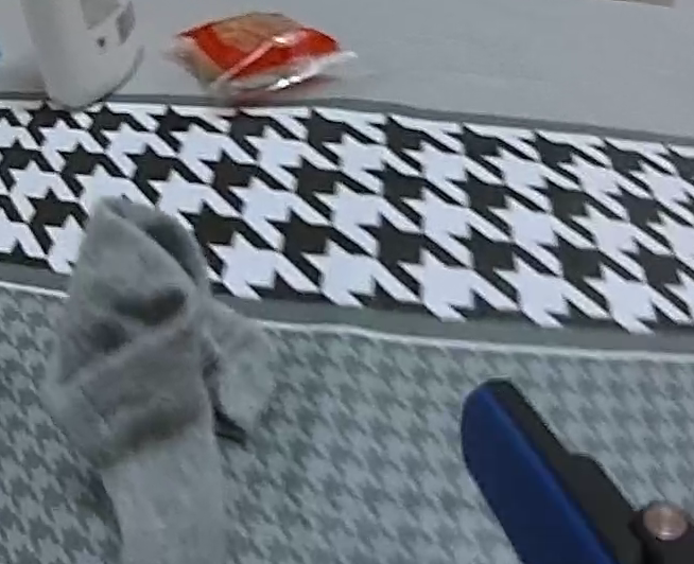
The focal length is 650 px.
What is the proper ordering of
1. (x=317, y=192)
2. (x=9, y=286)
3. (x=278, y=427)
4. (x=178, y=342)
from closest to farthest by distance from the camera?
(x=178, y=342) < (x=278, y=427) < (x=9, y=286) < (x=317, y=192)

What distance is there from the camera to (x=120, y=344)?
0.155m

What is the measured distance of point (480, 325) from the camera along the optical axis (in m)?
0.223

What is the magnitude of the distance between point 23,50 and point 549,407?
0.358 metres

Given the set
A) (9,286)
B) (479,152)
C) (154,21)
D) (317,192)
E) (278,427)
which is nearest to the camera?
(278,427)

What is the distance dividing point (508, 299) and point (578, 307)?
0.027 meters

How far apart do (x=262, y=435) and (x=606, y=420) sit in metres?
0.110

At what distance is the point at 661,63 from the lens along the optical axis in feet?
1.149

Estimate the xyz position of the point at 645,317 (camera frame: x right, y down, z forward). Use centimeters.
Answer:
(11.3, 1.6, 22.6)

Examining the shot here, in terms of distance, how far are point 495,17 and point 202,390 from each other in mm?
314

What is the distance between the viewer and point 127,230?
0.506 ft

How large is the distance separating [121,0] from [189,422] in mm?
238

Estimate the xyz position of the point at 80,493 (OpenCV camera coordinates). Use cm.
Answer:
(-7.5, 6.5, 17.5)

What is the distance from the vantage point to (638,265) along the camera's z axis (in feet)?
0.796

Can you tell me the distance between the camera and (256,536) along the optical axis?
172 mm

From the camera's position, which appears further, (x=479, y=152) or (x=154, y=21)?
(x=154, y=21)

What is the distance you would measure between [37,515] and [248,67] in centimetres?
21.8

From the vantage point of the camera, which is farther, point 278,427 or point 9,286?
point 9,286

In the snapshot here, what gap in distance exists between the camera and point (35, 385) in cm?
19.8

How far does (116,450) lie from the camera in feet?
0.502

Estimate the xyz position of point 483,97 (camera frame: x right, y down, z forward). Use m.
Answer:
(0.072, -0.090, 0.316)

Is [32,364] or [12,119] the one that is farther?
[12,119]

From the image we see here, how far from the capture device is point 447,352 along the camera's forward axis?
0.707ft
